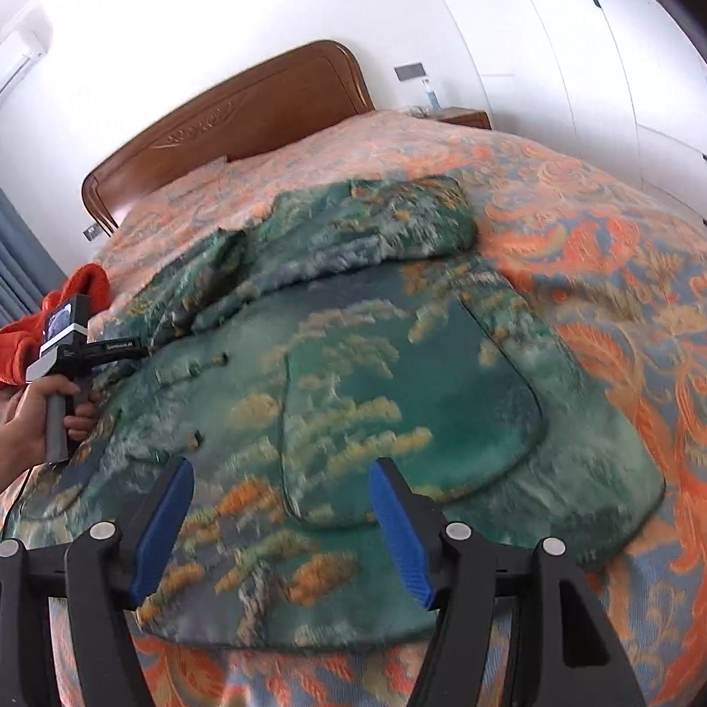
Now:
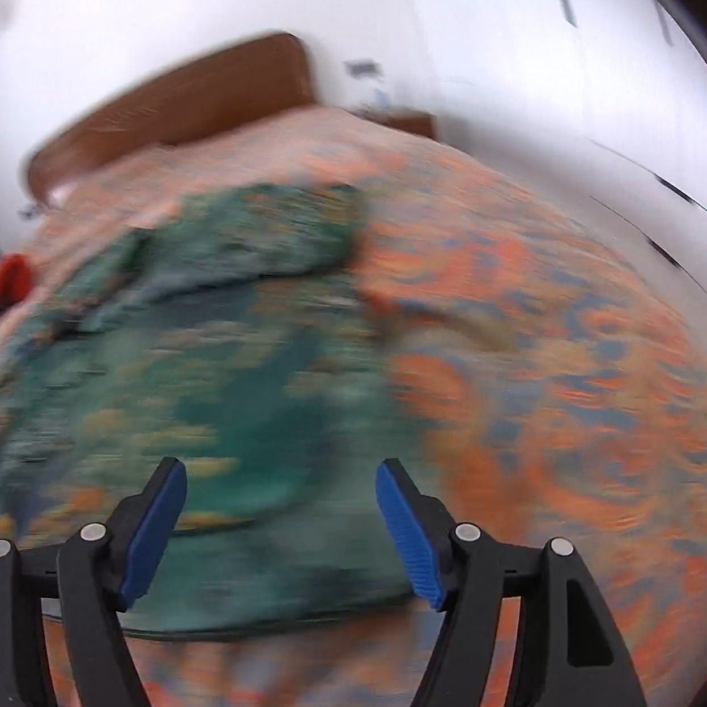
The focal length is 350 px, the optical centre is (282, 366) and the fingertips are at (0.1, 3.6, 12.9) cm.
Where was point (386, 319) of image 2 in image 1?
[528, 295]
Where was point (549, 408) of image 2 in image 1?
[685, 361]
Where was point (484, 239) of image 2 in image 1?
[591, 217]
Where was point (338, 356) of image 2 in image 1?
[507, 325]
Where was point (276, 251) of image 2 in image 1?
[400, 235]
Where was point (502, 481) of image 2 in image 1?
[667, 427]
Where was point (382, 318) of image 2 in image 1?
[524, 294]
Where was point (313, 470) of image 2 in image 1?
[523, 430]
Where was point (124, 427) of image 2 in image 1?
[279, 413]
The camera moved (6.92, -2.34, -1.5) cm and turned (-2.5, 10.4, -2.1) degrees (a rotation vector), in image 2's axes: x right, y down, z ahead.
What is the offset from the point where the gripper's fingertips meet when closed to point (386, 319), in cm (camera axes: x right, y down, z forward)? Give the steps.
Same point in image 1: (528, 295)
Lens distortion: too large to triangulate
Depth by eye ≈ 26.7 cm
Right of the camera ≈ 8.3 cm
Down from the camera ≈ -3.7 cm
From the fingertips = (right, down, depth) - fingertips = (8.3, -3.7, 26.7) - (0.1, 3.6, 12.9) = (8.2, -7.3, 13.8) cm
Between the fingers? no
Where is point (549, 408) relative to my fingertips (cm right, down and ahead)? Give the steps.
Same point in image 1: (685, 361)
Lens distortion: too large to triangulate
Depth by eye ≈ 15.6 cm
Right of the camera ≈ 15.4 cm
Down from the camera ≈ 2.4 cm
From the fingertips = (right, down, depth) - fingertips = (15.4, 2.4, 15.6) - (0.1, 3.6, 12.9) = (15.3, -1.2, 2.7) cm
Between the fingers? no
